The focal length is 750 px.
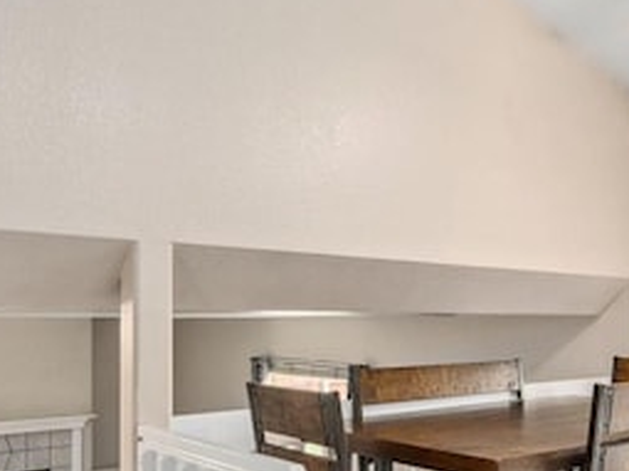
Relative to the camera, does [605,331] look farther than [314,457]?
Yes

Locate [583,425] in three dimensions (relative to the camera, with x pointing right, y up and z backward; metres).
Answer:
(0.82, -0.58, -2.14)

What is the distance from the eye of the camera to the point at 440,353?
4.30 m

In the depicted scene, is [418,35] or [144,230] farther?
[418,35]

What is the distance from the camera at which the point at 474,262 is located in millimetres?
2872

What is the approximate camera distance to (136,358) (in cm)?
215

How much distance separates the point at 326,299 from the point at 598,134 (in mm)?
1622

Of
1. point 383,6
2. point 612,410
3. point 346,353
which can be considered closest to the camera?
point 612,410

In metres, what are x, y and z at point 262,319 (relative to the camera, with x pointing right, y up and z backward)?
(-0.32, -0.59, -5.19)

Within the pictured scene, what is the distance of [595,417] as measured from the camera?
1.73 meters

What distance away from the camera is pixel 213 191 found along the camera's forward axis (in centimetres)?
228

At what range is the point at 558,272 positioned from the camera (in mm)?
3209

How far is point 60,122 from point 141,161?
0.22 metres

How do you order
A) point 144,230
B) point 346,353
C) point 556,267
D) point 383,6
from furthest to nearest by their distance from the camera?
point 346,353, point 556,267, point 383,6, point 144,230

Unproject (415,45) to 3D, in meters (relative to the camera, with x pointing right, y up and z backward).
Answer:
(0.38, 0.68, -2.78)

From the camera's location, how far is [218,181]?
90.2 inches

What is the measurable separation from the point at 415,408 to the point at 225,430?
65cm

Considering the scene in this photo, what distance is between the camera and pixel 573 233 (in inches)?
130

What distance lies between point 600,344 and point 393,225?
5.85ft

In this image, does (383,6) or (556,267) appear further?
(556,267)

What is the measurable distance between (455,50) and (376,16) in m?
0.38

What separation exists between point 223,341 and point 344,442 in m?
3.73

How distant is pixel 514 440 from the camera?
1.93 metres
